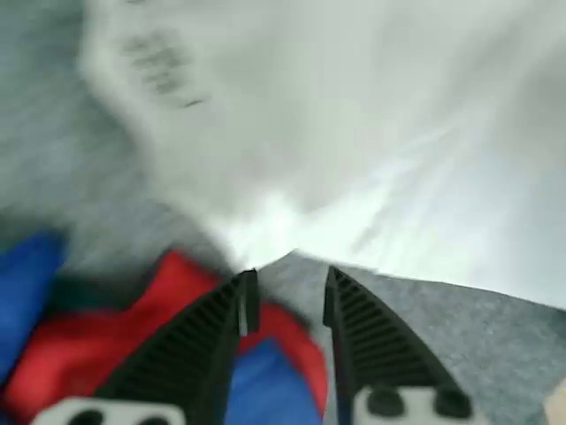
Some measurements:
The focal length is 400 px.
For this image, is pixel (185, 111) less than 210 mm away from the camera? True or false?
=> True
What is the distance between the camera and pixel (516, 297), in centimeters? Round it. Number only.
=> 18
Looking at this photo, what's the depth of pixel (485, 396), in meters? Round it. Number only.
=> 0.20
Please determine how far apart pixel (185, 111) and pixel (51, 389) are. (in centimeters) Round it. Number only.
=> 12
